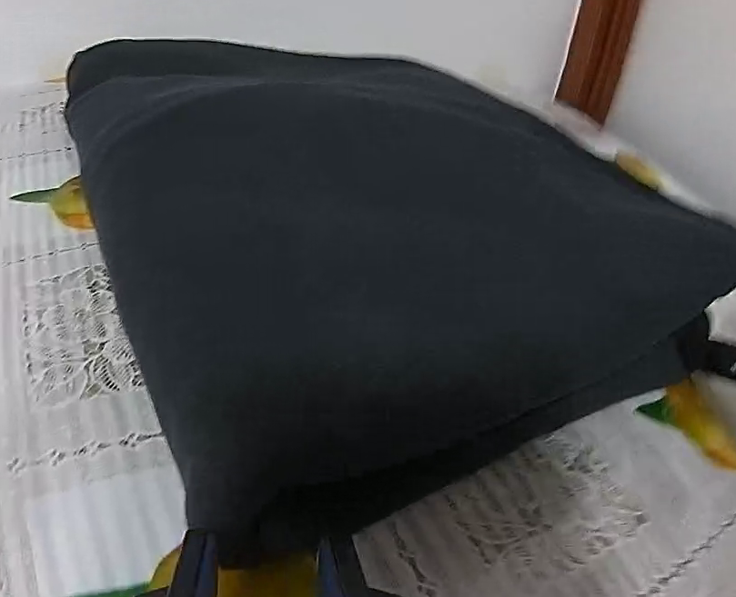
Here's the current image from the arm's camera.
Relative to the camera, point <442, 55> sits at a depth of 60.0 centimetres.
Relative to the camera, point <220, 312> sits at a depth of 14.0 centimetres.
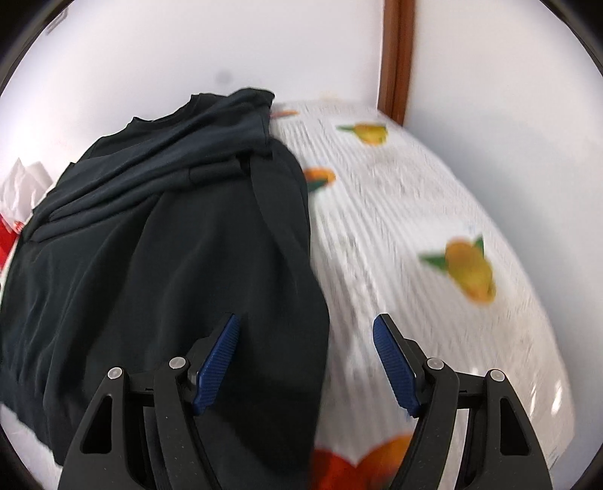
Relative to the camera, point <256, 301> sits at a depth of 13.9 centimetres.
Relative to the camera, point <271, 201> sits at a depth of 18.8 centimetres.
